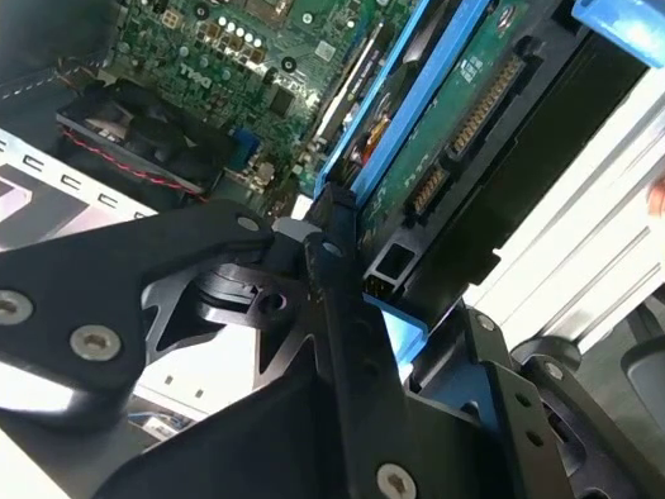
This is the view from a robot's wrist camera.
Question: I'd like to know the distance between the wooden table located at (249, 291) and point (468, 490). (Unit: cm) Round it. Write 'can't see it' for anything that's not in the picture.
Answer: can't see it

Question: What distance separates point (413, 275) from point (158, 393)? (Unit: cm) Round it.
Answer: My estimate is 58 centimeters.

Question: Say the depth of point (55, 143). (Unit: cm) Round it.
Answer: Looks like 30 centimeters.

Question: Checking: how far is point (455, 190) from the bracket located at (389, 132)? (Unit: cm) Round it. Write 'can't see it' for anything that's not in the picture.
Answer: I get 4 centimeters.

